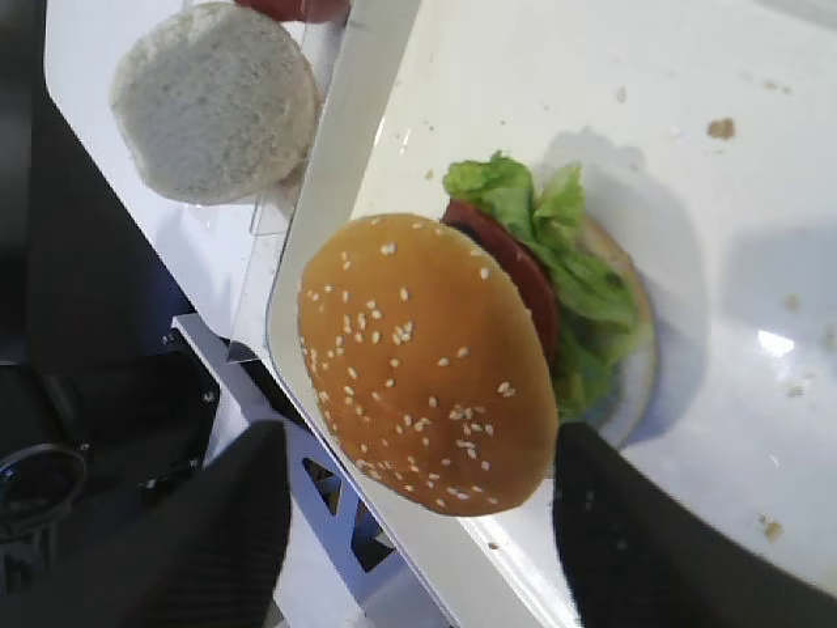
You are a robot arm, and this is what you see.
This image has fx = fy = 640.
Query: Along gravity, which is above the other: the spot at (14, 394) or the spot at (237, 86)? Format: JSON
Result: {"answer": "spot at (14, 394)"}
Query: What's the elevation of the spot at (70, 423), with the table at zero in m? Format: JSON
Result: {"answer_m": 0.073}
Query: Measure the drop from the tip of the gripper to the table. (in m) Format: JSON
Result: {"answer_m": 0.102}
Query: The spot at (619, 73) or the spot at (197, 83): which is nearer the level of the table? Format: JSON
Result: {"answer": "spot at (619, 73)"}
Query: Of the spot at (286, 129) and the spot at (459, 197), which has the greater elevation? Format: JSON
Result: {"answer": "spot at (459, 197)"}
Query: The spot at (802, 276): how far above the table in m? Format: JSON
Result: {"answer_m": 0.000}
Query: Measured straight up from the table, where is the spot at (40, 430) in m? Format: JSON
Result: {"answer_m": 0.091}
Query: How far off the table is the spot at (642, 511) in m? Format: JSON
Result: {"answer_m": 0.103}
